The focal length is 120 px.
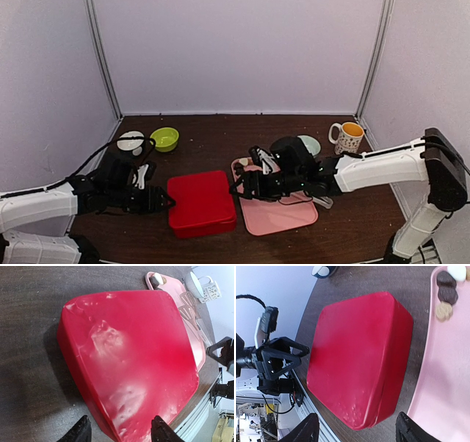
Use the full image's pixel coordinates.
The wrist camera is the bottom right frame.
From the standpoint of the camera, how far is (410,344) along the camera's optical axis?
0.177 m

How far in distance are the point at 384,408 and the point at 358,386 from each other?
0.046 metres

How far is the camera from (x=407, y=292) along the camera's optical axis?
0.188m

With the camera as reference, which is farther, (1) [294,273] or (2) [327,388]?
(1) [294,273]

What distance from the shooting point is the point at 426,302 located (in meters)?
0.164

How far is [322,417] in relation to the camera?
1.017 feet

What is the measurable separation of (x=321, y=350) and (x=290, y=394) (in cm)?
41.4

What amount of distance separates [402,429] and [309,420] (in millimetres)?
68

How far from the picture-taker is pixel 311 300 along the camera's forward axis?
0.493 m

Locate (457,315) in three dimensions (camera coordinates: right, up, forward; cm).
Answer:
(14.3, 5.3, 12.6)

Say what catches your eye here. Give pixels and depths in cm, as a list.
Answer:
- pink tray (444, 386): 13.0 cm
- chocolate (447, 288): 12.4 cm

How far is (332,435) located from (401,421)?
0.884 feet

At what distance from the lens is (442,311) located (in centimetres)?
13.1

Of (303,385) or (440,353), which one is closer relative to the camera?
(440,353)

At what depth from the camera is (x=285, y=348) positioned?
267 millimetres

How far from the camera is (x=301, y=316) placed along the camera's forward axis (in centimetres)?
56.9

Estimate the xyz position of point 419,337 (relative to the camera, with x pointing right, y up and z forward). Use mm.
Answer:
(97, 24, 169)
